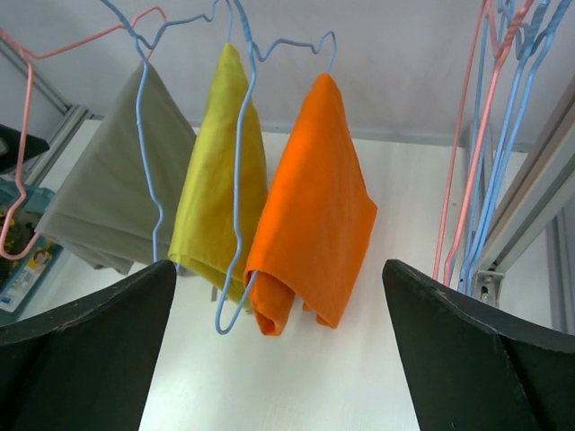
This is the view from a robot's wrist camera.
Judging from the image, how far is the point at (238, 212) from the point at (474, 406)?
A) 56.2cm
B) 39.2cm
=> B)
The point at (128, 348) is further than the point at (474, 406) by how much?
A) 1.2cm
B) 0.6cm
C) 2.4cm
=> C)
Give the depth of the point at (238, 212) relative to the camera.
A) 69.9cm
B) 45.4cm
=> B)
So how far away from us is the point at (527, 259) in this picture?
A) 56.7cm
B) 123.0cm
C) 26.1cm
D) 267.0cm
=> A)
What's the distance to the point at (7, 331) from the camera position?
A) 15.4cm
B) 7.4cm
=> B)
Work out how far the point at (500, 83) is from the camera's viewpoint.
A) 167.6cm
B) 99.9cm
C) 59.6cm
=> C)
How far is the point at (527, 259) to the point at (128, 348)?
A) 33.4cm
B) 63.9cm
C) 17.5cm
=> B)
